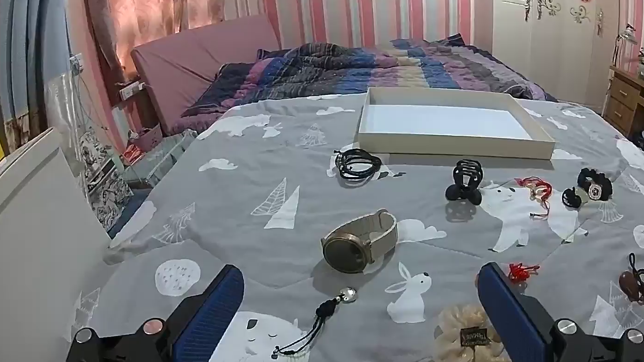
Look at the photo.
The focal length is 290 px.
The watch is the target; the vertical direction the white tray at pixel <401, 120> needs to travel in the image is down.
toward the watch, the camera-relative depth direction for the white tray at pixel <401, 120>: closer
